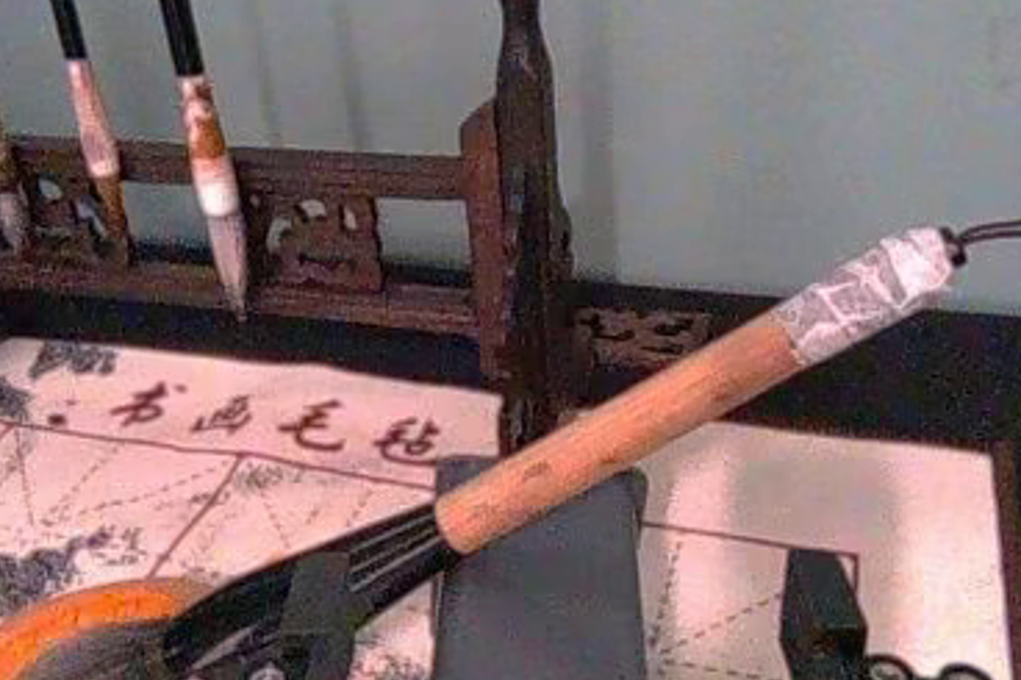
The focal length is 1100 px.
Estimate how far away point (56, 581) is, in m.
0.336
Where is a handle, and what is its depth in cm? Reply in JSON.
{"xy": [903, 273], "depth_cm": 19.6}
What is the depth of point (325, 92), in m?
0.476
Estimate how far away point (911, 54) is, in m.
0.394
